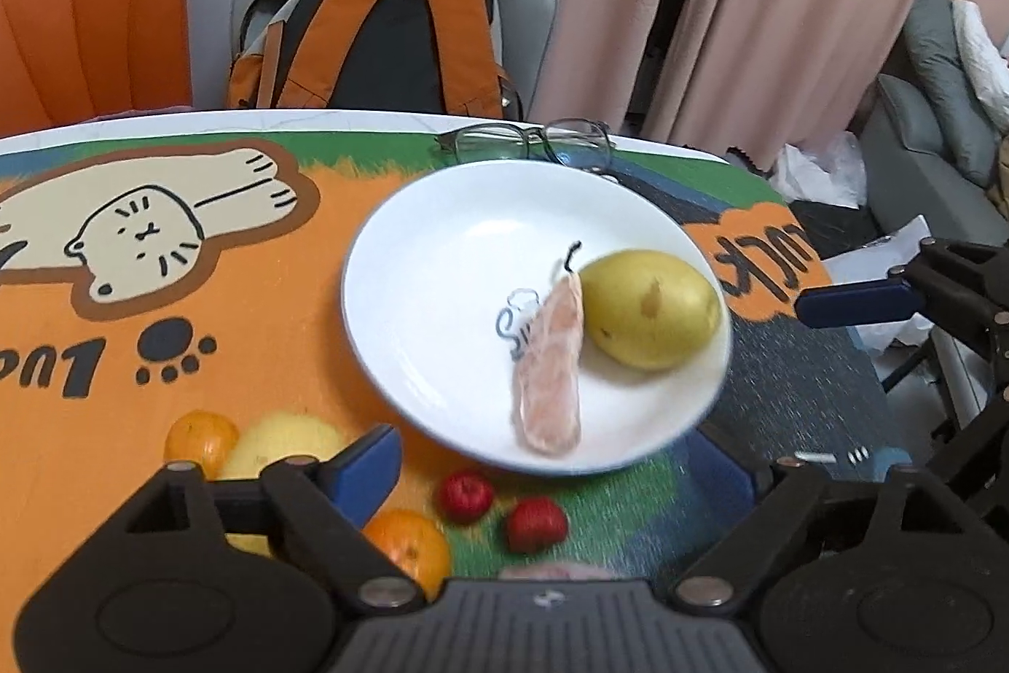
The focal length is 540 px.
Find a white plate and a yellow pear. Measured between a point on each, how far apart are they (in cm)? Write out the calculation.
White plate: at (436, 270), depth ~ 30.2 cm
Yellow pear: at (651, 307), depth ~ 25.2 cm
Difference across the image ~ 11.3 cm
Depth difference = 30.2 - 25.2 = 5.0 cm
Total distance = sqrt(difference across the image**2 + depth difference**2) = sqrt(11.3**2 + 5.0**2) = 12.4 cm
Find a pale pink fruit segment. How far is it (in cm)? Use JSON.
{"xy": [551, 376], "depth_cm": 24.6}
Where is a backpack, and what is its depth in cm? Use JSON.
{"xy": [378, 37], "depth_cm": 57.1}
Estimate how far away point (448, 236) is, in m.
0.315
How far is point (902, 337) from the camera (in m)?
1.219
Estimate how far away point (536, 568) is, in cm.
21.6
